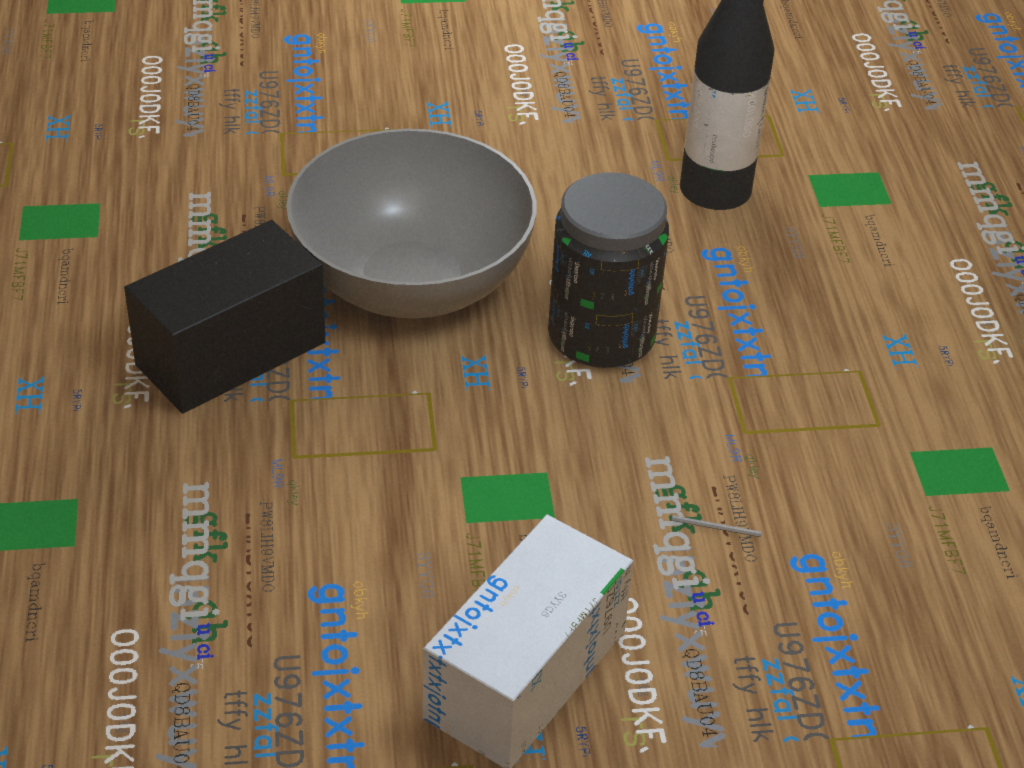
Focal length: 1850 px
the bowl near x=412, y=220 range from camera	1.5 m
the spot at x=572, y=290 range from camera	1.3 m
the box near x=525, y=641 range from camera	1.1 m
